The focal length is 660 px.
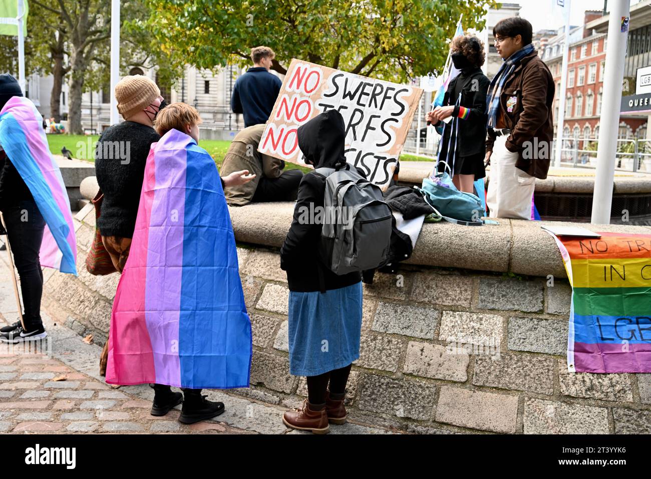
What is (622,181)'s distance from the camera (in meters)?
8.27

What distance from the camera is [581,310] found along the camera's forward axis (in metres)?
4.07

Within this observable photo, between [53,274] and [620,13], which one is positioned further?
[53,274]

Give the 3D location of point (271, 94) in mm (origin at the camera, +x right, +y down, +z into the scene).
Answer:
(-567, -1526, 6906)

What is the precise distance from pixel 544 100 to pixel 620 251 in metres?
1.49

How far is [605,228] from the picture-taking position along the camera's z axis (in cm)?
469

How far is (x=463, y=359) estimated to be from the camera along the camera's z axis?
13.5 feet

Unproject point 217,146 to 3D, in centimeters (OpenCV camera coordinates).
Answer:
(-444, -381, 2689)

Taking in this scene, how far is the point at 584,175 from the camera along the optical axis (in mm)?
9539

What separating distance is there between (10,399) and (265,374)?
166 cm

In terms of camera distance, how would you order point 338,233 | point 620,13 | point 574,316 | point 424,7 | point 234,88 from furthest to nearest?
1. point 424,7
2. point 234,88
3. point 620,13
4. point 574,316
5. point 338,233

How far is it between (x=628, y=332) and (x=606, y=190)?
5.69ft

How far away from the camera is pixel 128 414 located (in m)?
4.12

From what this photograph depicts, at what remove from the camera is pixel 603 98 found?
561cm

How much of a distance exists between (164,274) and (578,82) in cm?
7428

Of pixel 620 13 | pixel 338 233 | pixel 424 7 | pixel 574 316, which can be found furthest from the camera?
pixel 424 7

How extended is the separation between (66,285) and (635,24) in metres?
24.1

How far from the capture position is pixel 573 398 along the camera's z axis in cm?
385

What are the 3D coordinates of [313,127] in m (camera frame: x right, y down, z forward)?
(-0.07, -0.63, 3.68)

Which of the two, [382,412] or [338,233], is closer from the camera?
[338,233]

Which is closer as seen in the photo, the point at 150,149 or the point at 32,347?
the point at 150,149

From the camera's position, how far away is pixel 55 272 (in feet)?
22.9

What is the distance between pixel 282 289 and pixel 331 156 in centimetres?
145
